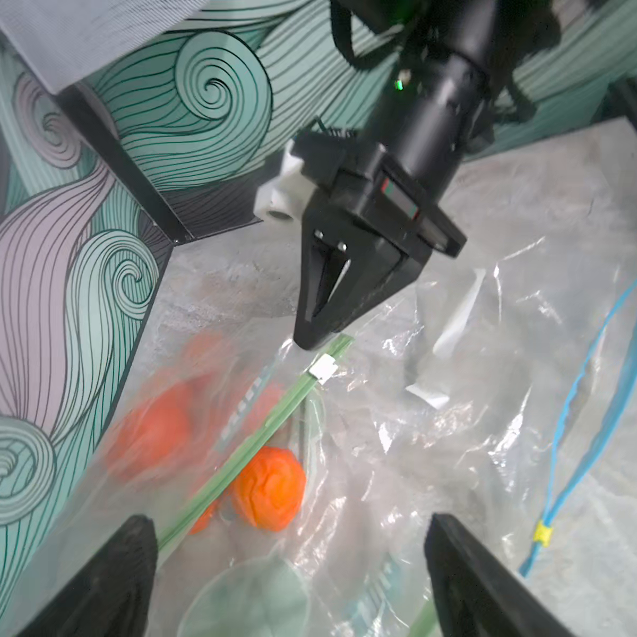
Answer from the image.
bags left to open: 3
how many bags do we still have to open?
There are 3 bags left to open.
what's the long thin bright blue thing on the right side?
a blue cord or strap
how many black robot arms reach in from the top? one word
One
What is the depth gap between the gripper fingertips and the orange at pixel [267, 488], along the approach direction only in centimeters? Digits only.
17.1
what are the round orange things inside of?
They are inside a clear plastic bag.
